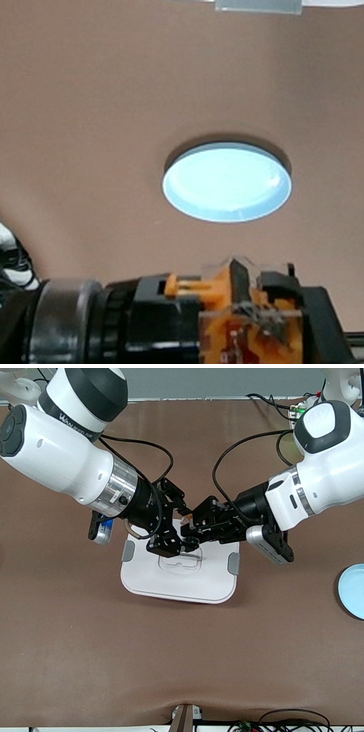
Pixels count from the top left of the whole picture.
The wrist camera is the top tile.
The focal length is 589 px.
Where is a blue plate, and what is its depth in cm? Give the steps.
Location: (227, 181)
Edge pixels: (163, 182), (290, 182)
Size in pixels = 290 − 163 = 127 px
True size ≈ 18.3 cm
Distance from the camera = focal length × true size / size in pixels = 589 × 18.3 / 127 = 84.9 cm
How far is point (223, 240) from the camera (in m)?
0.997
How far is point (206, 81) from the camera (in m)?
0.716
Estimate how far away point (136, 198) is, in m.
0.908
